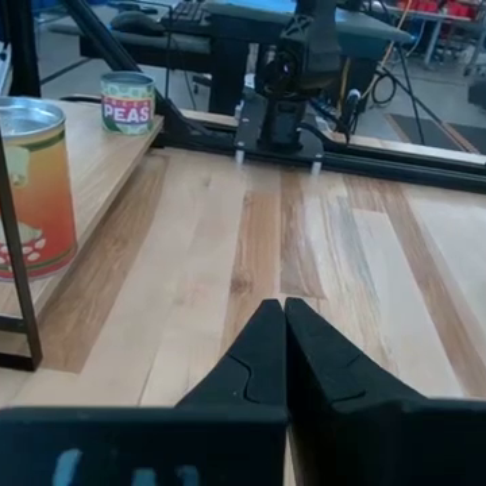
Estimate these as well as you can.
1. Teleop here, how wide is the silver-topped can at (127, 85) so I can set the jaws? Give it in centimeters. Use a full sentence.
The width of the silver-topped can at (127, 85) is 6.0 cm.
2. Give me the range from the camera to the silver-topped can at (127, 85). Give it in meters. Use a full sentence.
Relative to the camera, the silver-topped can at (127, 85) sits at a depth of 0.490 m.
